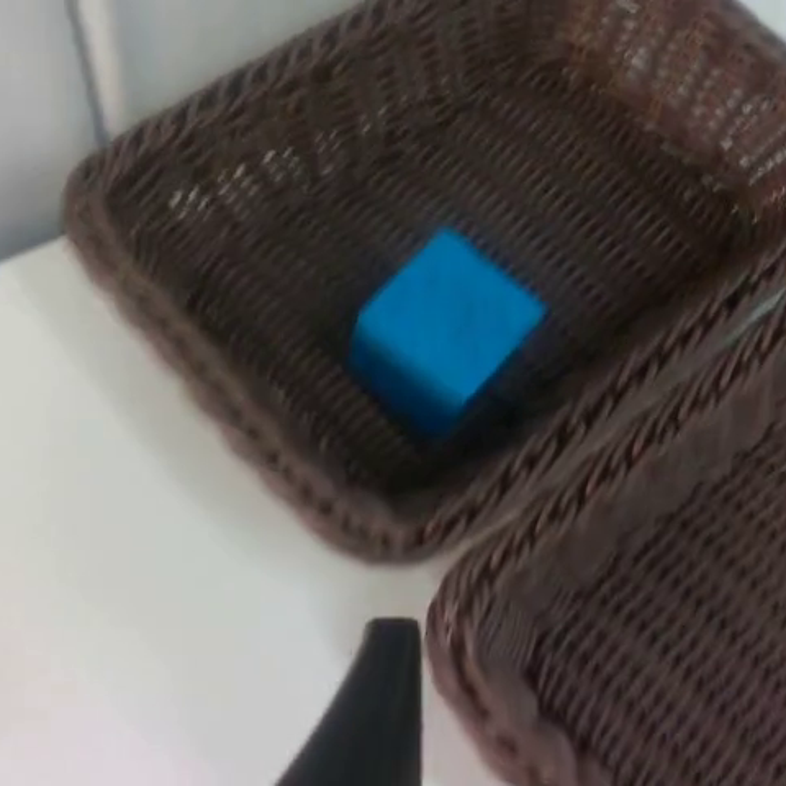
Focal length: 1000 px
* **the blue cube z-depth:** 0.355 metres
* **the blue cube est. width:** 0.067 metres
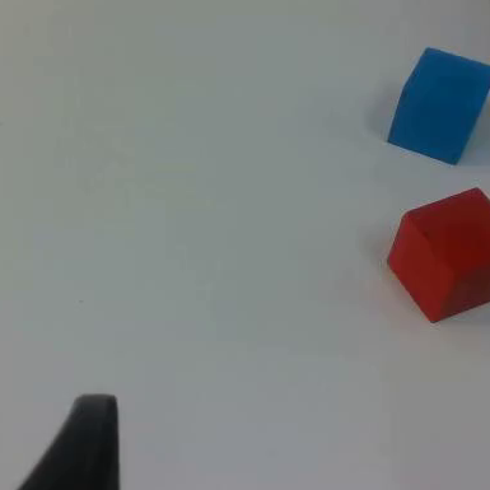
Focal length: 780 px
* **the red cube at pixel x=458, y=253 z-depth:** 0.427 metres
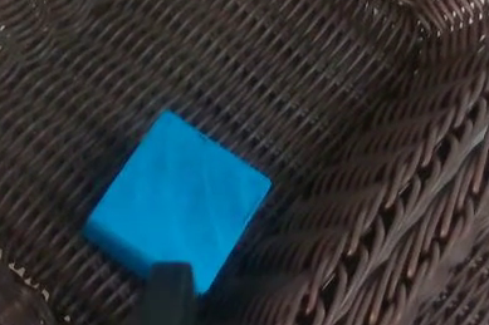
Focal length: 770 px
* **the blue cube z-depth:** 0.277 metres
